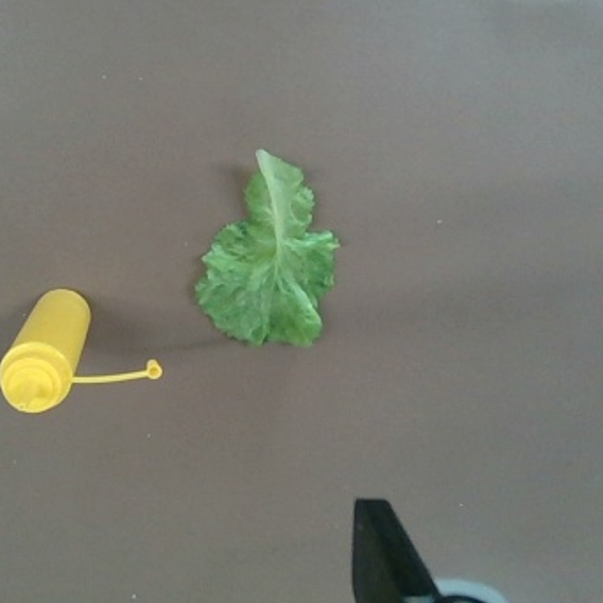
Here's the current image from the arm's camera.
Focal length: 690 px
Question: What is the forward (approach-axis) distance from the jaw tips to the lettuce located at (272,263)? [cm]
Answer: 40.5 cm

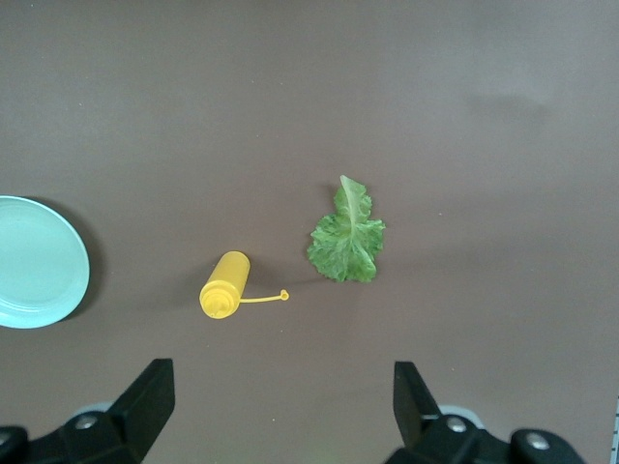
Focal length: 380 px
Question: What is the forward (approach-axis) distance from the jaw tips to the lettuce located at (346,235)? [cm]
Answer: 40.8 cm

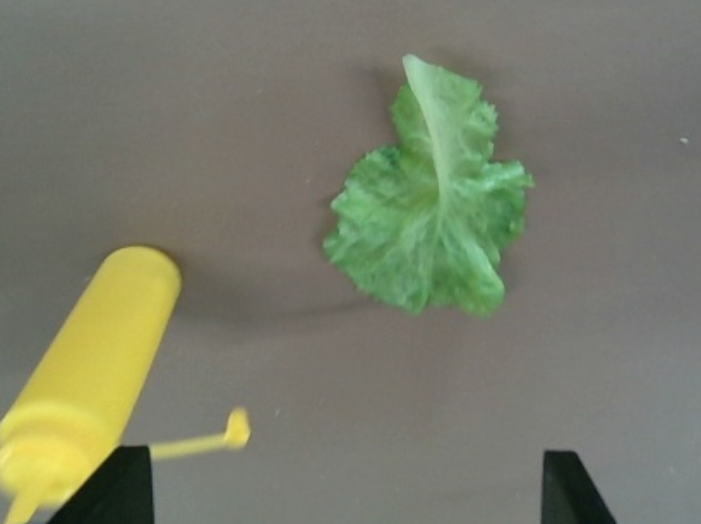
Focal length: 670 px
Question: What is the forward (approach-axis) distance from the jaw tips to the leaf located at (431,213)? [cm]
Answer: 21.5 cm

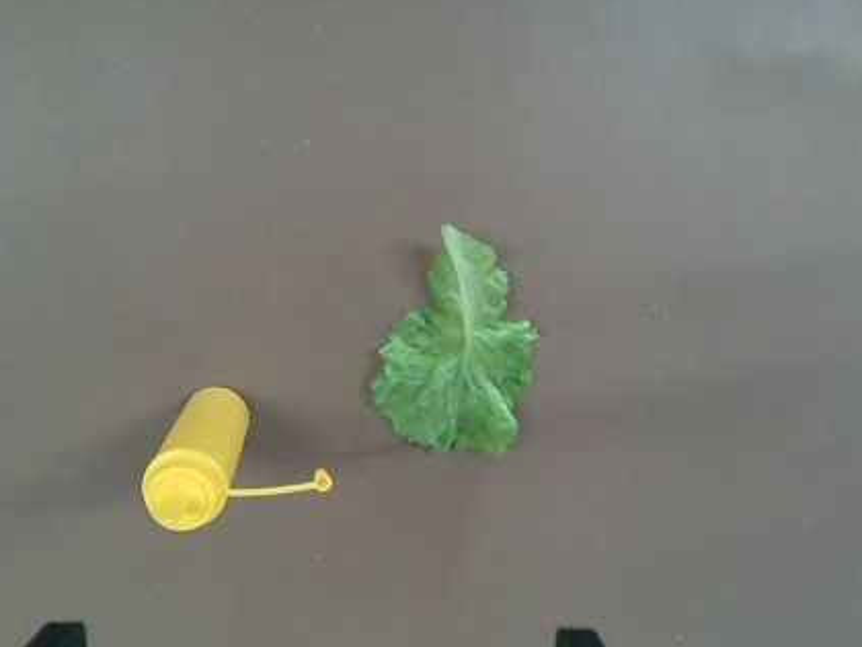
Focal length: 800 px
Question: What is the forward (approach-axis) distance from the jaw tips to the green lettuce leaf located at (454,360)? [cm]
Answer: 40.6 cm

